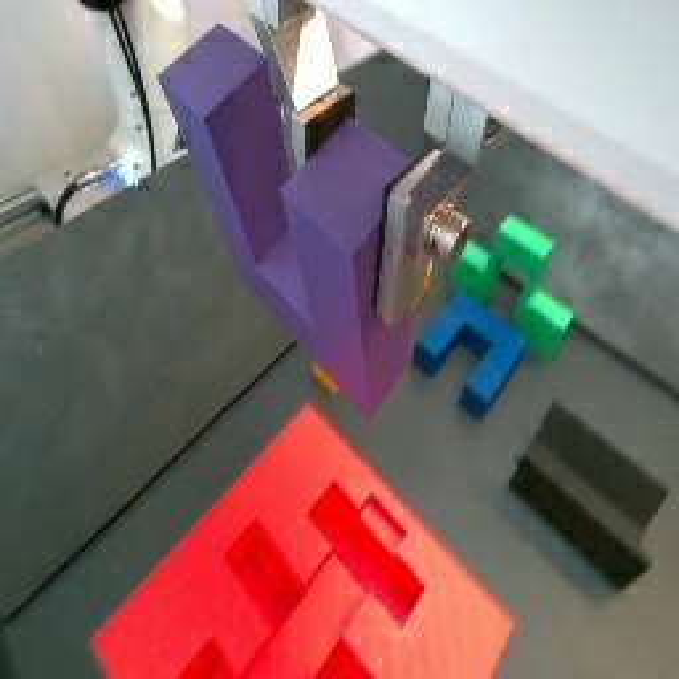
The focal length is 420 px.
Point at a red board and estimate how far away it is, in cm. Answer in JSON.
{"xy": [308, 566], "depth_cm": 34.1}
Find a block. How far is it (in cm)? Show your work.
Location: (606, 481)
Opposite edges: (560, 529), (624, 459)
Span in the image = √((624 - 560)² + (529 - 459)²) = 95 px
Real span ≈ 9.2 cm
Distance = focal length · real span / span in the image = 420 · 9.2 / 95 = 40.7 cm
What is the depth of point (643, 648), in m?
0.364
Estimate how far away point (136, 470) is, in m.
0.419
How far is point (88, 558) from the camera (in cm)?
39.0
